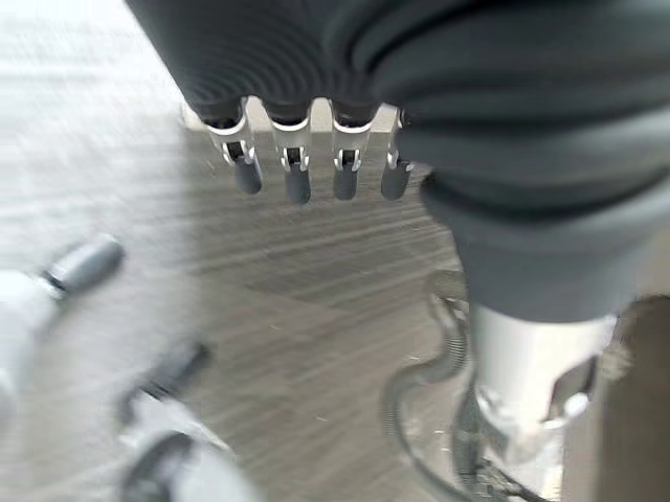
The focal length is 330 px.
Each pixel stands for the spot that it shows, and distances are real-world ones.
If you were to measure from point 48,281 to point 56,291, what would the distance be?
0.68 inches

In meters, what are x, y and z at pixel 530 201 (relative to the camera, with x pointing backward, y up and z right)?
(-0.062, 0.013, 0.035)

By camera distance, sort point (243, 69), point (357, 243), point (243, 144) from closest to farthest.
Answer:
point (243, 69)
point (243, 144)
point (357, 243)

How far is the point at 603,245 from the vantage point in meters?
0.061

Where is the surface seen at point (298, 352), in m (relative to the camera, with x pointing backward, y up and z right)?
(-0.744, -0.188, -0.099)

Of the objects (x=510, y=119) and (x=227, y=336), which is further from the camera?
(x=227, y=336)

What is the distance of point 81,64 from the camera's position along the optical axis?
501 mm

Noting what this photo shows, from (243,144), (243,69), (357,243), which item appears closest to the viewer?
(243,69)

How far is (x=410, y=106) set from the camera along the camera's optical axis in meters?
0.065

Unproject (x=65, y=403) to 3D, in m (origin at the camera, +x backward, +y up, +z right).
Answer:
(-0.536, -0.218, -0.452)

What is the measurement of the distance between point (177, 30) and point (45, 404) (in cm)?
68.9

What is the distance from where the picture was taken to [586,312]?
75mm

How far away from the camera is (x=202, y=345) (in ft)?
2.086

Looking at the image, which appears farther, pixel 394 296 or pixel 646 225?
pixel 394 296

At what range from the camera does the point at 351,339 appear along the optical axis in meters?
0.814

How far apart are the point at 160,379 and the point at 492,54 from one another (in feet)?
2.272

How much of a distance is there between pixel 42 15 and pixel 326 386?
0.830 meters

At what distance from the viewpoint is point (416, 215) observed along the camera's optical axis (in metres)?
0.881

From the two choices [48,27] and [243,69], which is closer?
[243,69]

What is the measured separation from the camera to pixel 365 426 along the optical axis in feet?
2.830

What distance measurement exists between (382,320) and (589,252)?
2.650 feet

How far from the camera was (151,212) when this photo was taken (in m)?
0.570

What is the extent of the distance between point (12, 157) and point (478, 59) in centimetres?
66.7
